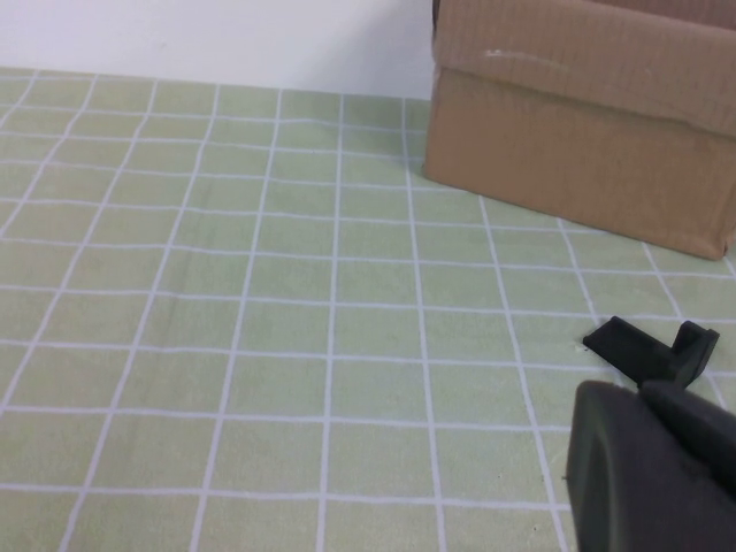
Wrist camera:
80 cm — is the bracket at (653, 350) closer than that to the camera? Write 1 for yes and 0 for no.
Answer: 1
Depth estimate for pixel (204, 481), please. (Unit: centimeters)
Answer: Pixel (204, 481) sits about 29.6 cm away.
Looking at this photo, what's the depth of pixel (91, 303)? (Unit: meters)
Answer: About 0.373 m from the camera.
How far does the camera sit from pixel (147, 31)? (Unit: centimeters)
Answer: Depth: 53.4 cm.
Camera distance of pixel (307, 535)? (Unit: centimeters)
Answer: Depth: 28.0 cm.
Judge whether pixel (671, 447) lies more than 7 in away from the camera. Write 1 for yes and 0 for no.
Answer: 0
